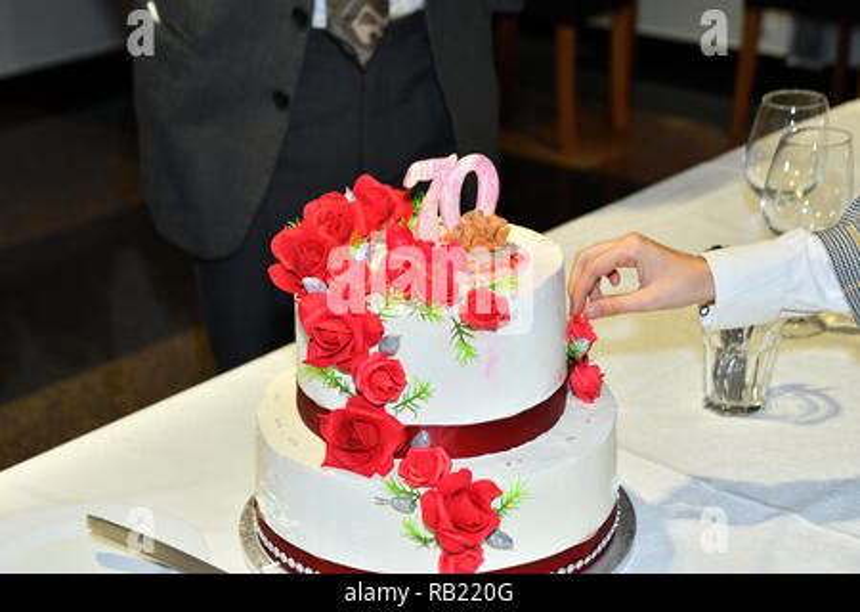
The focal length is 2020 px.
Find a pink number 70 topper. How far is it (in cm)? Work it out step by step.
Pixel: (450, 190)
Edge pixels: (415, 226), (492, 163)
Size in pixels = sqrt((492 - 415)**2 + (226 - 163)**2) = 99 px
Physical size ~ 8.3 cm
Depth = focal length * physical size / size in pixels = 2020 * 8.3 / 99 = 169.4 cm
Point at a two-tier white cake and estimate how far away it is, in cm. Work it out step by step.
Pixel: (430, 393)
Edge pixels: (385, 186), (469, 568)
Size in pixels = sqrt((469 - 385)**2 + (568 - 186)**2) = 391 px
Physical size ~ 31.9 cm
Depth = focal length * physical size / size in pixels = 2020 * 31.9 / 391 = 164.8 cm
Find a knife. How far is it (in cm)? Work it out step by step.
Pixel: (153, 547)
Edge pixels: (86, 523), (224, 572)
Size in pixels = sqrt((224 - 86)**2 + (572 - 523)**2) = 146 px
Physical size ~ 12.4 cm
Depth = focal length * physical size / size in pixels = 2020 * 12.4 / 146 = 171.6 cm
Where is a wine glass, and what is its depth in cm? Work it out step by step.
Pixel: (809, 190)
Edge pixels: (794, 337), (815, 129)
Size in pixels = sqrt((815 - 794)**2 + (337 - 129)**2) = 209 px
Physical size ~ 21.9 cm
Depth = focal length * physical size / size in pixels = 2020 * 21.9 / 209 = 211.7 cm
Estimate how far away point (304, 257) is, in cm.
164.3
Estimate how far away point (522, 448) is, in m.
1.672
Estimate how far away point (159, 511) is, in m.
1.819
